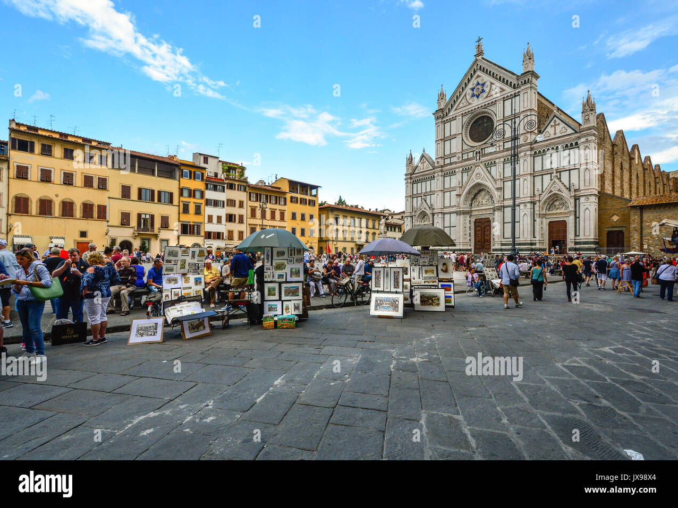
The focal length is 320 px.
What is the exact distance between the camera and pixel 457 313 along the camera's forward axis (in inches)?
364

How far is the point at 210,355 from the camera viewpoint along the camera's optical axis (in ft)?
16.5

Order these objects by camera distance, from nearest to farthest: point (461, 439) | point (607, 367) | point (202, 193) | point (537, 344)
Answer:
point (461, 439), point (607, 367), point (537, 344), point (202, 193)

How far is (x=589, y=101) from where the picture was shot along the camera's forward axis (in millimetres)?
28103

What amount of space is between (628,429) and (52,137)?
3604 cm

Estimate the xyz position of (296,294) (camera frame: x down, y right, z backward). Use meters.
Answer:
(1.02, -1.05, -7.87)

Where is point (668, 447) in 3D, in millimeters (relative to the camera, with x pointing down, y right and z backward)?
(1588, 2700, -2615)

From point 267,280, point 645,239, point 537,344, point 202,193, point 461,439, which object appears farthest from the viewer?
point 202,193

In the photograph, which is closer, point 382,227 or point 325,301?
point 325,301

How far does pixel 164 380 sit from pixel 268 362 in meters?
1.33

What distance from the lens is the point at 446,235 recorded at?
33.0 ft

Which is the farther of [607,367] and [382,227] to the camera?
[382,227]

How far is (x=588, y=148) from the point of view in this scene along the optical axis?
1099 inches

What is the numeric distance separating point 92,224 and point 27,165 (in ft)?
19.3

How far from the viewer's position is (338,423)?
2.93 meters

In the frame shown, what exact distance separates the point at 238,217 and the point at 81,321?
33.3 m

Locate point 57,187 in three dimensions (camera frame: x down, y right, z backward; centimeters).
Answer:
(-550, -2317, -2594)

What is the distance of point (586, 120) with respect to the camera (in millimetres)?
28321

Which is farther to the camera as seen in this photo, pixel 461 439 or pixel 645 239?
pixel 645 239

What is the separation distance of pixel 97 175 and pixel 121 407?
32266 mm

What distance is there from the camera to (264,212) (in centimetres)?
4008

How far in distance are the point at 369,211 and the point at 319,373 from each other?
161ft

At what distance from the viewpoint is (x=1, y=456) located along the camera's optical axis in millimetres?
2420
